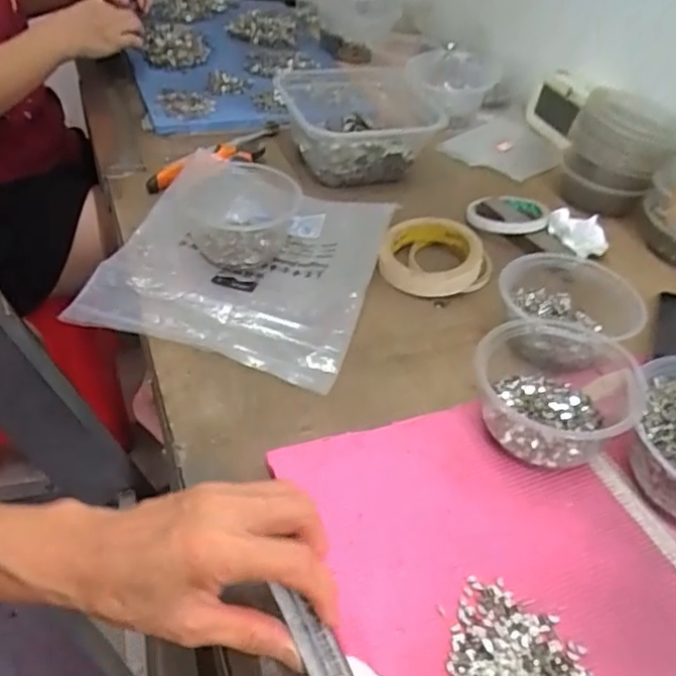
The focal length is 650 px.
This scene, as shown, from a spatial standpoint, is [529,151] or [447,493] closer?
[447,493]

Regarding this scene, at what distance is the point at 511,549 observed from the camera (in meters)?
0.411

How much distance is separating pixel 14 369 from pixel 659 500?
0.717 m

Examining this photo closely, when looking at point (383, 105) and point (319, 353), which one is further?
point (383, 105)

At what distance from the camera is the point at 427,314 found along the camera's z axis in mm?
600

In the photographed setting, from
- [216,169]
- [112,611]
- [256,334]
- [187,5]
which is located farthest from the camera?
[187,5]

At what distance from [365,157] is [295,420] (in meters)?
0.346

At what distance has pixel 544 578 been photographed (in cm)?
39.9

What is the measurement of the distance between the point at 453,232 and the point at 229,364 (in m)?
0.274

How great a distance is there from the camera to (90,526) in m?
0.325

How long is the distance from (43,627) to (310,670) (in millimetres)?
408

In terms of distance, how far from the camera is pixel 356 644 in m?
0.365

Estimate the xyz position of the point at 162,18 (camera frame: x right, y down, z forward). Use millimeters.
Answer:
(-274, -499, 999)

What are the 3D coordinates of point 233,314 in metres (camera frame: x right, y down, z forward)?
(-0.091, -0.020, 0.558)

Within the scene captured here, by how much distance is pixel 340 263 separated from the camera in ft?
2.006

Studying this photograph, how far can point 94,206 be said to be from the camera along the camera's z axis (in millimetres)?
904

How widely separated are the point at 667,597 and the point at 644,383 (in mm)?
138

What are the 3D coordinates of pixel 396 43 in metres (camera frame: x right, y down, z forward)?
(0.088, -0.446, 0.976)

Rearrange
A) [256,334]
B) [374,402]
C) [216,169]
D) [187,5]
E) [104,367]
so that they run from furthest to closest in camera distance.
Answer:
[104,367]
[187,5]
[216,169]
[256,334]
[374,402]

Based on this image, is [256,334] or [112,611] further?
[256,334]

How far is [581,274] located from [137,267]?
42.5 cm

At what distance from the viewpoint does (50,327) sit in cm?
121.7

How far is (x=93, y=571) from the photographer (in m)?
0.311
